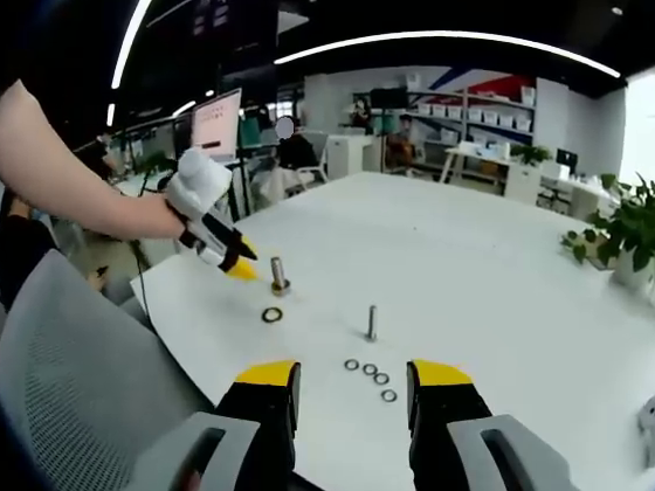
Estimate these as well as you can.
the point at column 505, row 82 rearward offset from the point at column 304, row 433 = 3073 mm
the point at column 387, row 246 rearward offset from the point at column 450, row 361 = 290 mm
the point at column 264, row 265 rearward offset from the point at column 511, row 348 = 250 mm
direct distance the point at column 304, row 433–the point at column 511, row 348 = 306 mm
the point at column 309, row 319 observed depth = 371 mm
